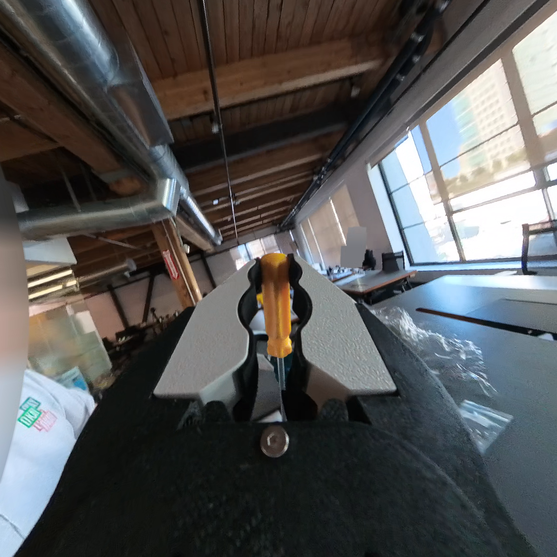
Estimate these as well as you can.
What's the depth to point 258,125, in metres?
3.455 m.
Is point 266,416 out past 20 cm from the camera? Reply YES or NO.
YES.
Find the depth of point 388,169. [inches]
188.4 in.
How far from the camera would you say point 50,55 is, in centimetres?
117.5 cm.
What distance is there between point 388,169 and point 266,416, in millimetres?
5529 mm.
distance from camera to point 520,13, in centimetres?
212.9 cm.
